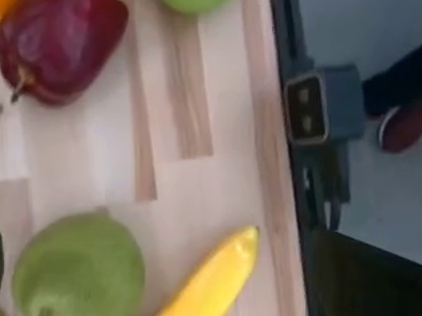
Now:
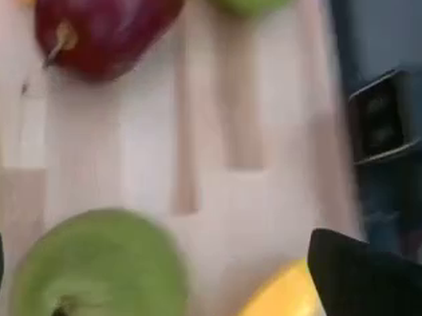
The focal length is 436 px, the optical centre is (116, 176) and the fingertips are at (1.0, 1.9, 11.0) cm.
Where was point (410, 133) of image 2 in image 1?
[327, 127]
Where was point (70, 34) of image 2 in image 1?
[28, 72]
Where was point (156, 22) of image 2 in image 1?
[104, 46]
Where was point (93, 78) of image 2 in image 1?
[55, 104]
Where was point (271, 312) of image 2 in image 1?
[215, 278]
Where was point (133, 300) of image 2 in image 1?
[95, 296]
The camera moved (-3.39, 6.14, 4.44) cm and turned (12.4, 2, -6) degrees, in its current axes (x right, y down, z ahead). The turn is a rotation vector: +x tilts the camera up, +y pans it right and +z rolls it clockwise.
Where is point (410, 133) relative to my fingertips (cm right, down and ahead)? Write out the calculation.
In image 1: (327, 127)
Lens distortion: small
Corrected for the turn = (327, 127) rotated by (-12.4, -2, 6) degrees = (308, 243)
Disparity in y = 243 - 133 = 110 px
Pixels from centre = 243 - 176 = 67 px
Depth = (focal length * move down - pixels from centre * move ahead) / disparity = (436 * 6.14 - 67 * 4.44) / 110 = (2677.04 - 297.48) / 110 = 2379.56 / 110 = 21.6 cm
Right of the camera ~ 14.8 cm
Down from the camera ~ -2.2 cm
From the fingertips = (right, down, depth) - fingertips = (14.8, -2.2, 21.6) - (1.0, 1.9, 11.0) = (13.8, -4.1, 10.6) cm
Between the fingers? no
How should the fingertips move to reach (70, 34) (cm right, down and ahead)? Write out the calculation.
In image 1: (28, 72)
Lens distortion: small
Corrected for the turn = (28, 72) rotated by (-12.4, -2, 6) degrees = (21, 159)
Disparity in y = 159 - 34 = 125 px
Pixels from centre = 159 - 176 = -17 px
Depth = (focal length * move down - pixels from centre * move ahead) / disparity = (436 * 6.14 - (-17) * 4.44) / 125 = (2677.04 - (-75.48)) / 125 = 2752.52 / 125 = 22.0 cm
Right of the camera = (x - centre x) * depth / focal length = (70 - 116) * 22.0 / 436 = -2.3 cm
Down from the camera = (y - centre y) * depth / focal length = (34 - 176) * 22.0 / 436 = -7.2 cm
From the fingertips = (right, down, depth) - fingertips = (-2.3, -7.2, 22.0) - (1.0, 1.9, 11.0) = (-3.3, -9.1, 11.0) cm
Between the fingers? no
